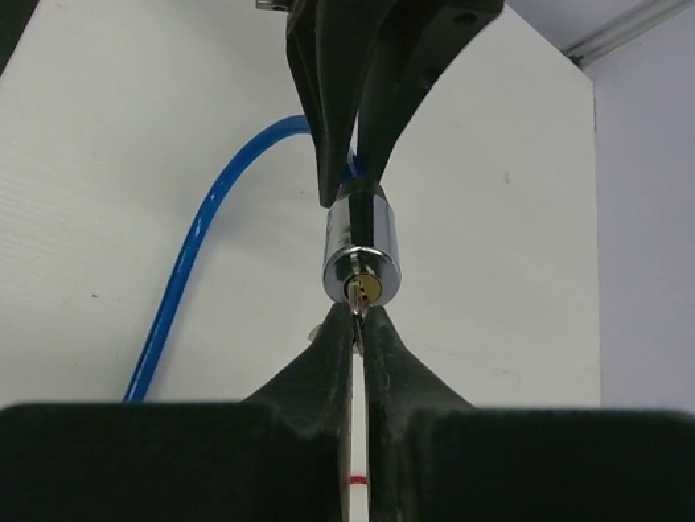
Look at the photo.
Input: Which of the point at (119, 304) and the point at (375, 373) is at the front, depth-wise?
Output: the point at (375, 373)
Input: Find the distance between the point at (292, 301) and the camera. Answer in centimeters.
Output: about 42.2 cm
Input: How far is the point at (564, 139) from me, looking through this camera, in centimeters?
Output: about 74.0 cm
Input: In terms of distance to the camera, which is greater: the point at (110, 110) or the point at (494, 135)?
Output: the point at (494, 135)
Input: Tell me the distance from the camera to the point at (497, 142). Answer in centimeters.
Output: about 63.9 cm
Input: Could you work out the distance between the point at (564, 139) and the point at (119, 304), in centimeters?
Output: about 64.6 cm
